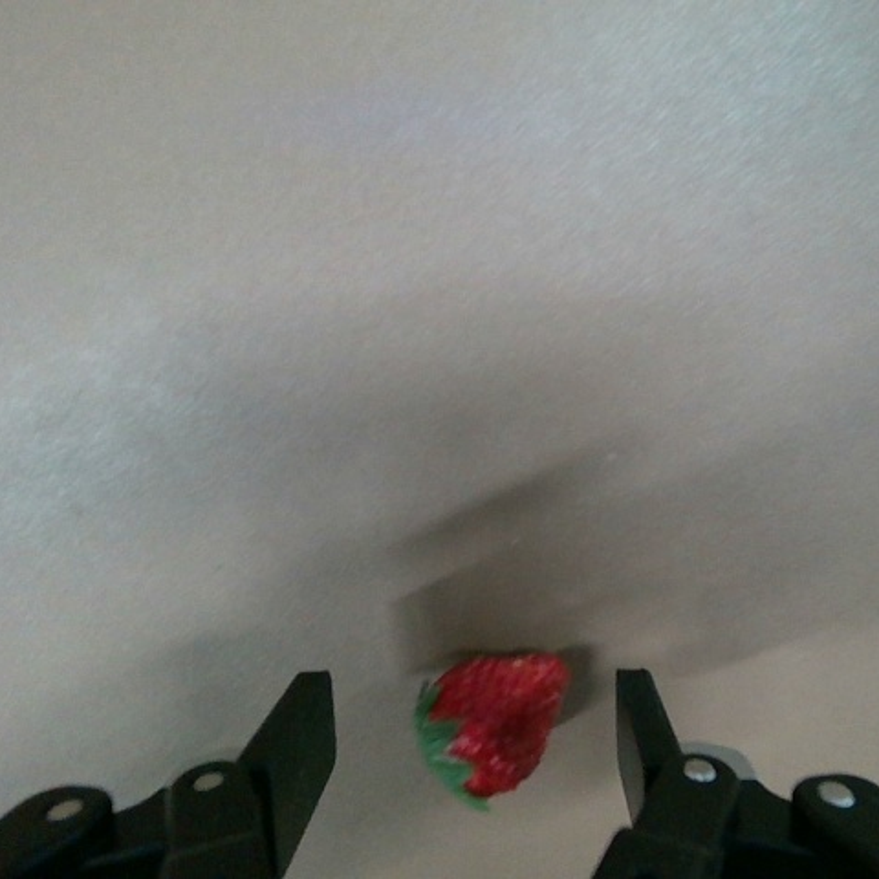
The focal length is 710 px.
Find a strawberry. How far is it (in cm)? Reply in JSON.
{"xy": [486, 718], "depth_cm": 15.4}
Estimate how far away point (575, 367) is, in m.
0.158
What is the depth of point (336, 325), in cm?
15.7
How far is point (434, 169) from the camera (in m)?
0.149
